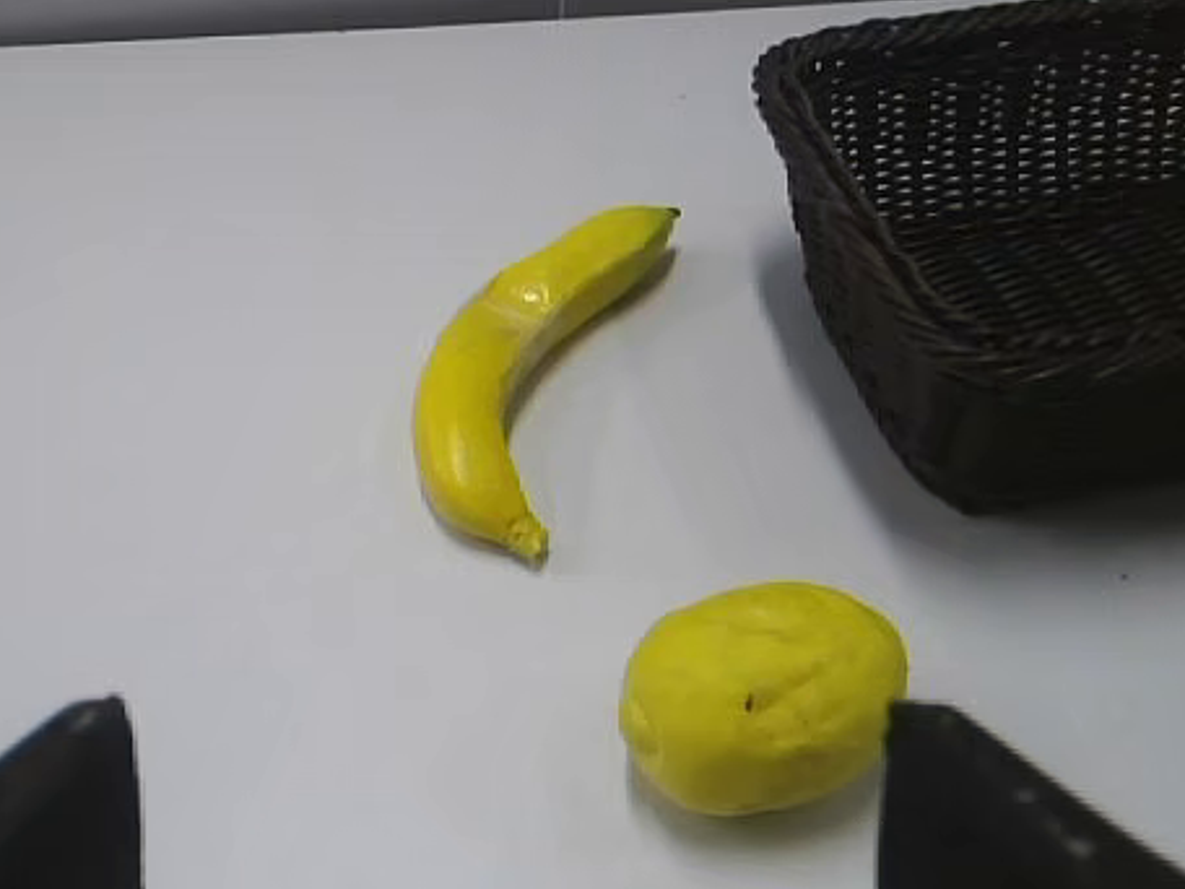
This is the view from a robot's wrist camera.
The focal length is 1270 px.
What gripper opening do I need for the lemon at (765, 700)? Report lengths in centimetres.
Just about 8.5 centimetres.
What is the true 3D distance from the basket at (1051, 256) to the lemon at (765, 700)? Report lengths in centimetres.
Estimated: 29.7 centimetres.
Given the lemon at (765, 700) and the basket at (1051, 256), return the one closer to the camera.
The closer one is the lemon.
